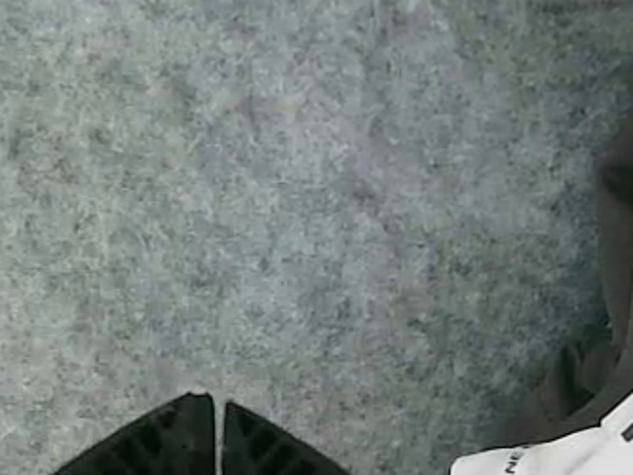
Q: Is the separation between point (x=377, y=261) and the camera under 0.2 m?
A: no
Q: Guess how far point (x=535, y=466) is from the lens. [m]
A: I'd estimate 0.205 m.
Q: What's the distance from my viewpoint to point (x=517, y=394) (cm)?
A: Looks like 25.1 cm.
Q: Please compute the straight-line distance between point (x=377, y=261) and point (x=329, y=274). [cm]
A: It's about 1.4 cm.
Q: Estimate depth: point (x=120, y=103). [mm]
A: The camera is 220 mm from point (x=120, y=103).
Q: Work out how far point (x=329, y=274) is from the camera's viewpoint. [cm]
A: Point (x=329, y=274) sits about 23.6 cm away.
